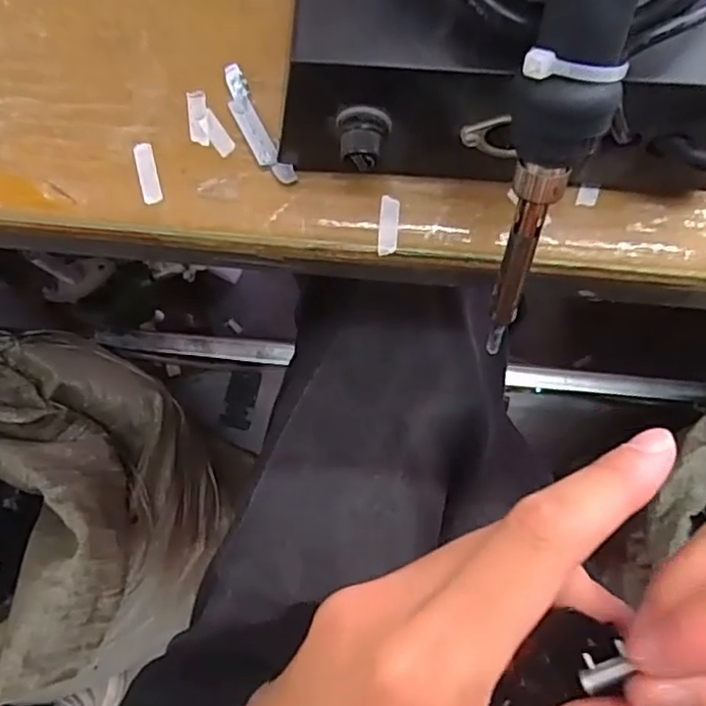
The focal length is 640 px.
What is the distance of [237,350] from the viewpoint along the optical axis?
2.680ft

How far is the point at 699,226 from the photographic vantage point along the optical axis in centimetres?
20.5

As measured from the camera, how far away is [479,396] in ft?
1.40

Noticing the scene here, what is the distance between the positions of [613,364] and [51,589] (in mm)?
772

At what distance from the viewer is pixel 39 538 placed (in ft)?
2.06

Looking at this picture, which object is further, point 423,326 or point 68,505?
point 68,505

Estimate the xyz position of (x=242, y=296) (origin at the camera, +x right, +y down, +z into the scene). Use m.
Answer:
(-0.174, -0.089, 1.016)

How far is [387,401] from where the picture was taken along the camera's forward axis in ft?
1.32

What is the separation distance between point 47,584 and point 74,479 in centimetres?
9.4

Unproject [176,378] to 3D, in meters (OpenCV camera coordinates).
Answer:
(-0.277, 0.041, 1.012)

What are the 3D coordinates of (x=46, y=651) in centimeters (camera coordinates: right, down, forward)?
(-27.1, 26.4, 56.8)

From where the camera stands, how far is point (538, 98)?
13.7cm

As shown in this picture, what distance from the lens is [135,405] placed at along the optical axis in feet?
2.33

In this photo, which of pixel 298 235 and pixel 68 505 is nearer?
pixel 298 235

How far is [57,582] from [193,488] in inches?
8.54

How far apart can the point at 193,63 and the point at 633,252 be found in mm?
157

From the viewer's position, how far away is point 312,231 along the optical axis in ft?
0.70

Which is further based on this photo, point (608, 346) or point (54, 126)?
point (608, 346)

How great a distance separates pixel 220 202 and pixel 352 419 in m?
0.21

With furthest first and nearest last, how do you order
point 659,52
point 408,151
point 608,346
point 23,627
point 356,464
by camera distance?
1. point 608,346
2. point 23,627
3. point 356,464
4. point 408,151
5. point 659,52

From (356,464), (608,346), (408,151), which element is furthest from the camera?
(608,346)

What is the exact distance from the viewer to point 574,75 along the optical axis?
13.4cm

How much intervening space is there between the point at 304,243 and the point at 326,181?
21 mm
